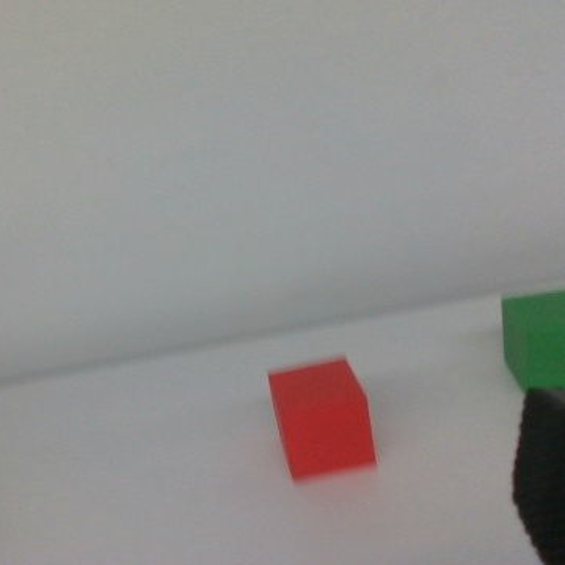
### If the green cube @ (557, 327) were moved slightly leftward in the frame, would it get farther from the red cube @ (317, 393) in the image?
no

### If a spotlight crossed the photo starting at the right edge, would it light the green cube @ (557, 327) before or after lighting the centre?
before

